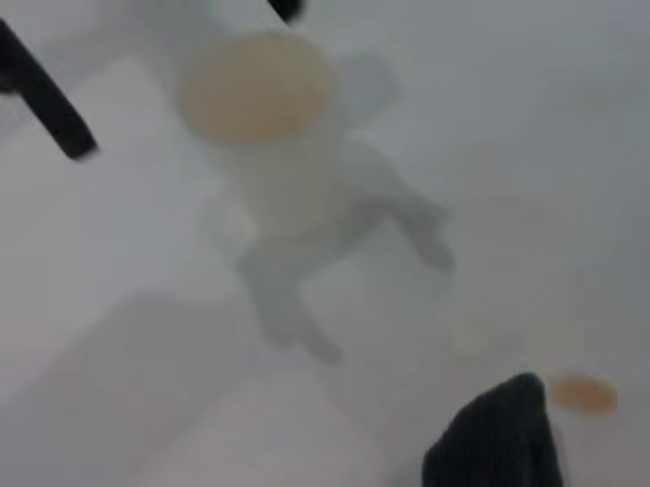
### How long is it, the little orange-brown blotch, in mm? Leave out the unit.
26

### I'd like to know the width of the little orange-brown blotch. (in mm) Leave out the unit.
16

### How far is the little orange-brown blotch from me, looking through this camera, in mm? Leave out the unit.
266

